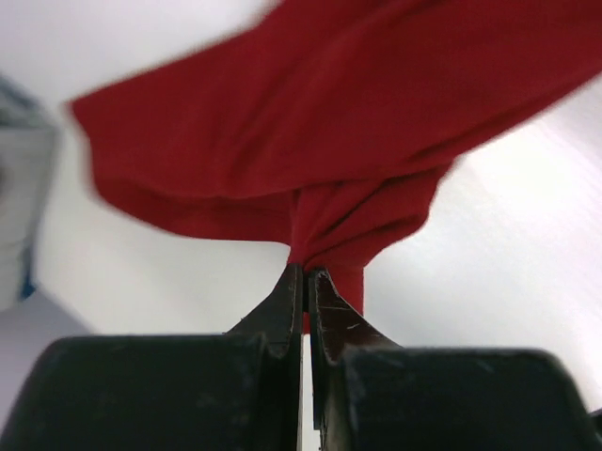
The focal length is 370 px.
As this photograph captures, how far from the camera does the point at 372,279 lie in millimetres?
259

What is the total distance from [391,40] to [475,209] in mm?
108

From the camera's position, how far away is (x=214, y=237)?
0.26m

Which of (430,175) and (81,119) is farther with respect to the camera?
(81,119)

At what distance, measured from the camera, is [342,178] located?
0.18 m

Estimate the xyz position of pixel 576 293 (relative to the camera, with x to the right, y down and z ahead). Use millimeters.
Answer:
(165, 41, 221)

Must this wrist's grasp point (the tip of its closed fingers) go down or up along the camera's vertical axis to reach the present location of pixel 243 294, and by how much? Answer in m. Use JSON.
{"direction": "down", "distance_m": 0.037}

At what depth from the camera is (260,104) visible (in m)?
0.20

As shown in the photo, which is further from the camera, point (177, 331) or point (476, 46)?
point (177, 331)

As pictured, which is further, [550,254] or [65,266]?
[65,266]

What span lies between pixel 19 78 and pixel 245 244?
21.5 cm

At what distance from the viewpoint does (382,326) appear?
274 mm

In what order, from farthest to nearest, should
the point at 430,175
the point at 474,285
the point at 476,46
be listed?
1. the point at 474,285
2. the point at 430,175
3. the point at 476,46

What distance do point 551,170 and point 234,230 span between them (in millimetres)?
192

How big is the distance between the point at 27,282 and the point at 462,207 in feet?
1.38

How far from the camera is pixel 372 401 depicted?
0.03 meters

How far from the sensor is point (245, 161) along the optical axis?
0.21 metres

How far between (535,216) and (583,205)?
24 millimetres

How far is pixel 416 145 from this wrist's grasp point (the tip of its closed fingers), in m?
0.09

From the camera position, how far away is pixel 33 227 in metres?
0.34

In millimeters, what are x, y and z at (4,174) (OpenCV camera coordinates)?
(-223, -38, 269)

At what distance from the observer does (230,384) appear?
3.2 centimetres

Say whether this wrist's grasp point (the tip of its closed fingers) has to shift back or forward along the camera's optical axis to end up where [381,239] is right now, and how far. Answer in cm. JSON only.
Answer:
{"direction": "forward", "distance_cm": 4.3}

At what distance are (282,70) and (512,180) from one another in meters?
0.14

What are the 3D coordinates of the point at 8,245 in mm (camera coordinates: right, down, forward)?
(-260, 17, 318)

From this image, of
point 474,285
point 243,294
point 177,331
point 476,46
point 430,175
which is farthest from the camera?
point 177,331

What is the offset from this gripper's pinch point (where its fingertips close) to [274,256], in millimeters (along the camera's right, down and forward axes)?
(-25, 4, 126)
